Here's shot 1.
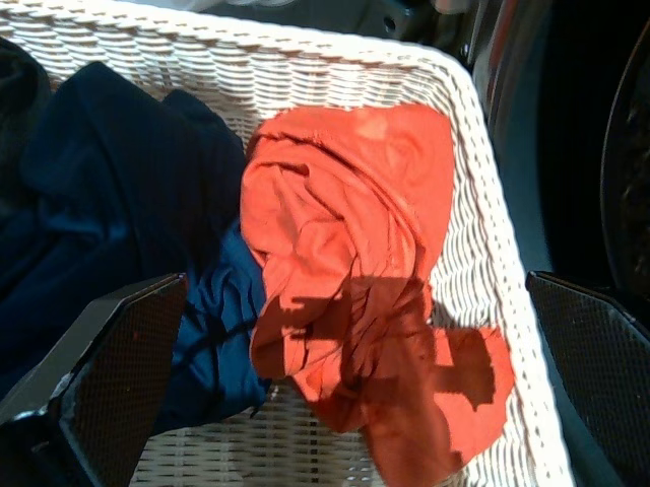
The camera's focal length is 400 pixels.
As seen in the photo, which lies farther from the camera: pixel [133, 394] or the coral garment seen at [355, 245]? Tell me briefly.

The coral garment seen at [355, 245] is the farther one.

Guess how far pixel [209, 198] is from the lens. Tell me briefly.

Estimated at 8.4 inches.

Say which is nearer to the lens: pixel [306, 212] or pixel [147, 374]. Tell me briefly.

Closer: pixel [147, 374]

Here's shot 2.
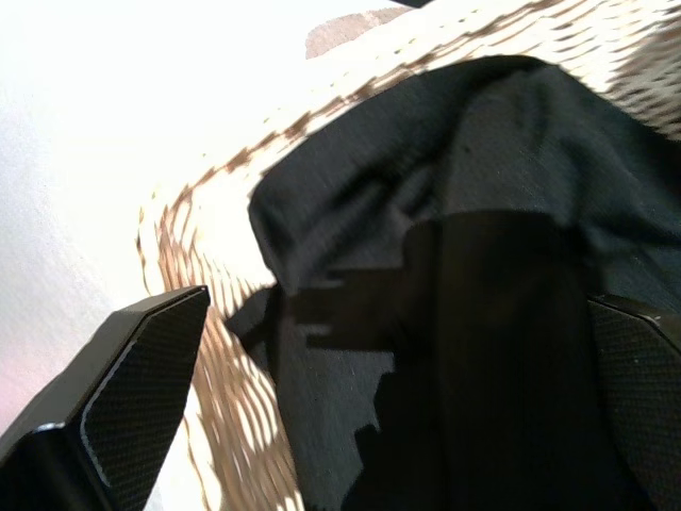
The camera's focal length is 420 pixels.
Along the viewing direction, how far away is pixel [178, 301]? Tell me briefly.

3.5 inches.

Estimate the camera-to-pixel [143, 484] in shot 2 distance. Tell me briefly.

Around 3.0 inches.

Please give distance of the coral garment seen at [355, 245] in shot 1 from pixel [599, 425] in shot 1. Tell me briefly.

Just about 5.4 inches.

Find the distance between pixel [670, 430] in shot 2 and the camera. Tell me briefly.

It's roughly 2.8 inches from the lens.

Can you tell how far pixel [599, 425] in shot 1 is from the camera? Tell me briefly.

The depth is 3.2 inches.

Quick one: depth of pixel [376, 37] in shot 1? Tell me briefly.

It's roughly 9.2 inches from the lens.

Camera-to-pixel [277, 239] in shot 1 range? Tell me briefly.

The camera is 8.3 inches from pixel [277, 239] in shot 1.

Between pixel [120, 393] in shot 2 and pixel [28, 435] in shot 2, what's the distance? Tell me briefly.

It comes to 0.6 inches.

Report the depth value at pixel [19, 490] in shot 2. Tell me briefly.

That's 2.1 inches.

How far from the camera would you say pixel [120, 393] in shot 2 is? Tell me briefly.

2.7 inches, roughly.

